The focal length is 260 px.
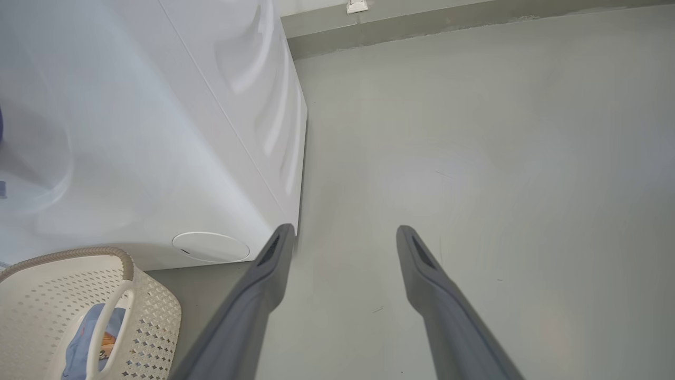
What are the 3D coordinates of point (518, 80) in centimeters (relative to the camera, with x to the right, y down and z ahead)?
(41.0, -24.9, 59.0)

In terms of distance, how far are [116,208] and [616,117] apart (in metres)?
0.821

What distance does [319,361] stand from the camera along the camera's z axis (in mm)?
326

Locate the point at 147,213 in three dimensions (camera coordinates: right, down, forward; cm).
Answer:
(-22.6, 3.0, 29.4)

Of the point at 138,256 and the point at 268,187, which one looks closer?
the point at 268,187

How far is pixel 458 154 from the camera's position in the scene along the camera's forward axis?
19.31 inches

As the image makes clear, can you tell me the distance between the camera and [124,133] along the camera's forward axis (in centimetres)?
20.5

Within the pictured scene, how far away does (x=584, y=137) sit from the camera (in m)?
0.459

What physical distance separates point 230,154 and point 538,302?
406mm

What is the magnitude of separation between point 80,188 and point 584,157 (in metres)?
0.715

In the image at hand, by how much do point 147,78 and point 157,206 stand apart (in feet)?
0.540

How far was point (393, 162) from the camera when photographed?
50.9cm

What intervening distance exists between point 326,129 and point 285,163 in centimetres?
22.2

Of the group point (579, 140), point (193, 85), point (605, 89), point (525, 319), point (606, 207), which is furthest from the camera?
point (605, 89)

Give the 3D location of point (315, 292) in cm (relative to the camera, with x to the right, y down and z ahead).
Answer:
(-3.7, 15.5, 38.2)

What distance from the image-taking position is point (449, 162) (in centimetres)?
48.2

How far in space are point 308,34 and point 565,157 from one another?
733 millimetres

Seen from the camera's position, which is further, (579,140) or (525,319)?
(579,140)

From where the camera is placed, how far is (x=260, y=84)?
351mm

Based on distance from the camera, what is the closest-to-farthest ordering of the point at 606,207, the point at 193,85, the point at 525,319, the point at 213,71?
the point at 193,85 → the point at 213,71 → the point at 525,319 → the point at 606,207

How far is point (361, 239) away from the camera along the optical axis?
420mm

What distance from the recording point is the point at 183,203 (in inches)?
11.09
